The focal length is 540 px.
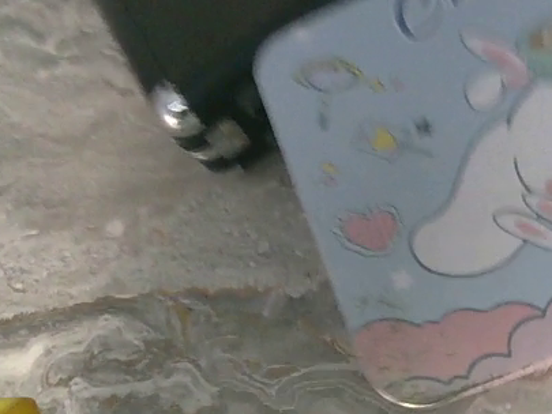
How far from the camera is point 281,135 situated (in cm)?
17.3

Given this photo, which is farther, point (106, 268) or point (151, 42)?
point (106, 268)

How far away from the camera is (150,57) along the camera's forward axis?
0.705 feet

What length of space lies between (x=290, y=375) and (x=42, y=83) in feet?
0.764

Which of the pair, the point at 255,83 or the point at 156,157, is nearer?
the point at 255,83

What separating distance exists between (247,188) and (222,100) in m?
0.057

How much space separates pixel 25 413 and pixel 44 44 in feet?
0.996

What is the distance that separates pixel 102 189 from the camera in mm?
281

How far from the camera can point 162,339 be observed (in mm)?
238

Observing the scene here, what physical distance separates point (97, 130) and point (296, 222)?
0.131 meters

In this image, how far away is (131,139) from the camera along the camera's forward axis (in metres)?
0.287

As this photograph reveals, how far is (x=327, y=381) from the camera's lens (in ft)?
0.695

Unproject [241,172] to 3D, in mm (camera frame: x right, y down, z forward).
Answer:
(-16, -16, 256)

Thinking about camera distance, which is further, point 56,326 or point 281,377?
point 56,326

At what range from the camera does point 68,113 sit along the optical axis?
0.311 metres

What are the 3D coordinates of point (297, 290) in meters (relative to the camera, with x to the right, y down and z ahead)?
(0.009, 0.036, 0.229)

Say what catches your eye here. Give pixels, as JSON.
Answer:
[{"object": "pastel tin", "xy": [509, 169]}]

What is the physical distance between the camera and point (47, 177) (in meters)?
0.298
